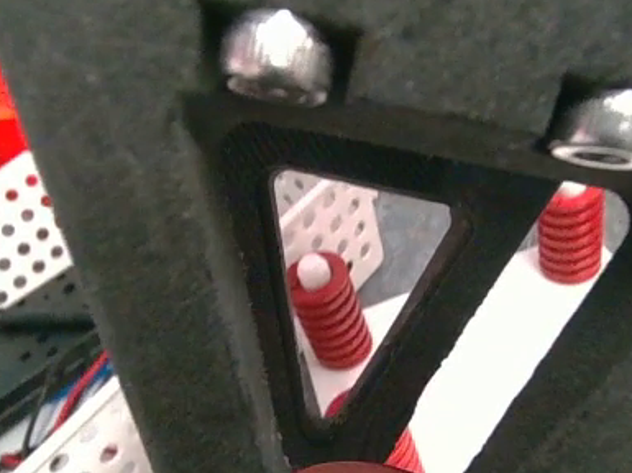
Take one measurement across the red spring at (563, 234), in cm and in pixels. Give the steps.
Actual size ≈ 3.1 cm
Edges: (539, 234), (603, 234)
Size in the image = 603 - 539 = 64 px
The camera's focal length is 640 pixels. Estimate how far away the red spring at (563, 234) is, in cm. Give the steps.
Depth = focal length * actual size / size in the image = 640 * 3.1 / 64 = 31.0 cm
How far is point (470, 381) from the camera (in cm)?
29.6
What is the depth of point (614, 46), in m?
0.039
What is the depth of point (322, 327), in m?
0.298
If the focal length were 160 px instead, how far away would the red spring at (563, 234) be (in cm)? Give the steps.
Depth = focal length * actual size / size in the image = 160 * 3.1 / 64 = 7.8 cm
